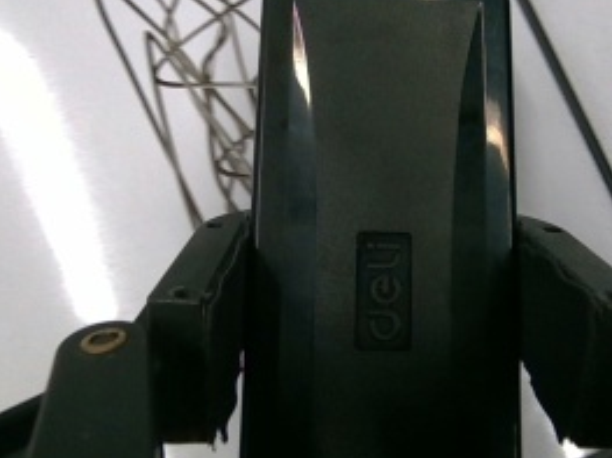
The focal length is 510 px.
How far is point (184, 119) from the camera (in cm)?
12.4
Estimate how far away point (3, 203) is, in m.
0.119
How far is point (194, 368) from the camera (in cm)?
6.5
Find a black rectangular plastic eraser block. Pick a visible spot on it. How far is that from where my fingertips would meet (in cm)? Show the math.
Where the fingertips would meet: at (364, 240), depth ≈ 11.2 cm
Black rectangular plastic eraser block: at (382, 321), depth ≈ 7.8 cm
Forward = object depth - fingertip depth = 7.8 - 11.2 = -3.4 cm
Right of the fingertips ≈ 0.0 cm
Down from the fingertips ≈ 1.0 cm
Distance = √(forward² + right² + down²) = √((-3.4)² + 0.0² + 1.0²) = 3.5 cm
